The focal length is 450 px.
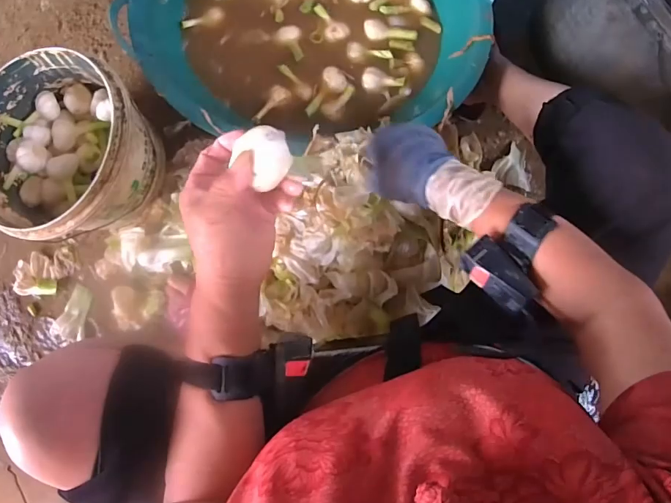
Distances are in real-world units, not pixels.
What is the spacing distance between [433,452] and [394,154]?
27.9 centimetres

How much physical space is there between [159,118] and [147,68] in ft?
0.549

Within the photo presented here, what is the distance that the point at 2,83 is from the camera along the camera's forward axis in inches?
18.14

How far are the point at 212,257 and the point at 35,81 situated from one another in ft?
1.508

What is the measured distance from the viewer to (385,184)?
0.444 metres

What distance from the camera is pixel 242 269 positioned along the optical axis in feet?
1.092

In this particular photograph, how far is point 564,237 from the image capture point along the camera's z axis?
0.340 metres

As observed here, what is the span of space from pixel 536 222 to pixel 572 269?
1.96 inches

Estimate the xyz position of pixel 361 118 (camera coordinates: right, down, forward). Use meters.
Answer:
(0.042, -0.191, 0.628)

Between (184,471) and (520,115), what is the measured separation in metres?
0.569

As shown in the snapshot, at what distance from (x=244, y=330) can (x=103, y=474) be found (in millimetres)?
170

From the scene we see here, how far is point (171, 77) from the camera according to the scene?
1.838ft

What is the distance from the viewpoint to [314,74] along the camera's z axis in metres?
0.637

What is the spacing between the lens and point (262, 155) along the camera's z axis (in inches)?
12.56

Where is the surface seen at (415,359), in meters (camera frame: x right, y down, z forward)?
(0.075, 0.096, 0.395)

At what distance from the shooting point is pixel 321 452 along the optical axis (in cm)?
26.4

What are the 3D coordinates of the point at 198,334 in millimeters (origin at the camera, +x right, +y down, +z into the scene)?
(-103, 64, 327)

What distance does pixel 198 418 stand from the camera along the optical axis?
1.046 ft
